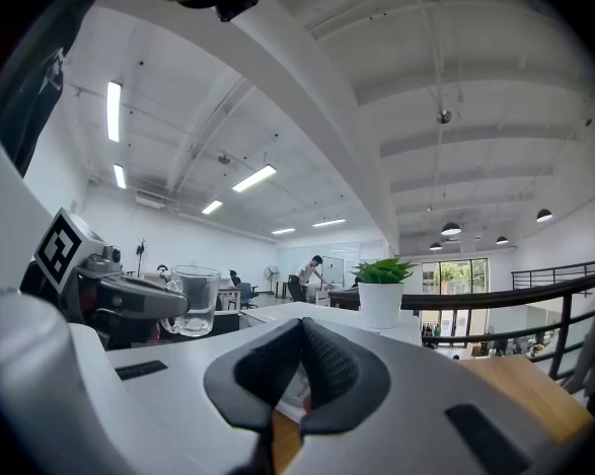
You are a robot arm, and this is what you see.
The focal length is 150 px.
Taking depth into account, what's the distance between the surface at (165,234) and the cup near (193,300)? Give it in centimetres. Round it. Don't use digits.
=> Six hundred twenty-four centimetres.
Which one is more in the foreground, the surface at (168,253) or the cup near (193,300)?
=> The cup near (193,300).
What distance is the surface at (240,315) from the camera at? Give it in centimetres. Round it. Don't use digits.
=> Thirty-nine centimetres.
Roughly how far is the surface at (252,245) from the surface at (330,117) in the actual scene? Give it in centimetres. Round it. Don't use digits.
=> Six hundred two centimetres.
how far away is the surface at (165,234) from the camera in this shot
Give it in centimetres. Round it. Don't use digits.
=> Four hundred forty-seven centimetres.
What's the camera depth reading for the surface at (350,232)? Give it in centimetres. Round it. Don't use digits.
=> Five hundred seventy-seven centimetres.
